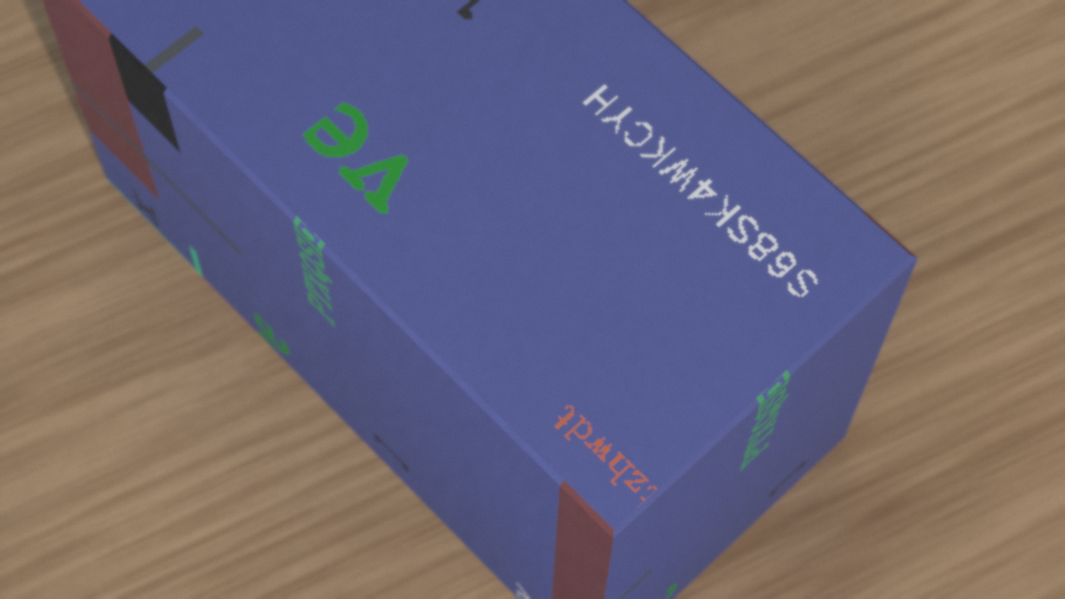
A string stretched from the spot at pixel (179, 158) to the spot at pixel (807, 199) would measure 10.1 cm.
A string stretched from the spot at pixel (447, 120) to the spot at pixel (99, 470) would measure 10.2 cm.
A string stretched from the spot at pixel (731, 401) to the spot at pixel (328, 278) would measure 6.4 cm.
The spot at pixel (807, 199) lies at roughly 31.6 cm from the camera.
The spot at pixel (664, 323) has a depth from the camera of 30.7 cm.
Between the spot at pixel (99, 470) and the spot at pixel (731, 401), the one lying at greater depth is the spot at pixel (99, 470).
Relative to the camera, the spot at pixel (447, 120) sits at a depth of 32.0 cm.
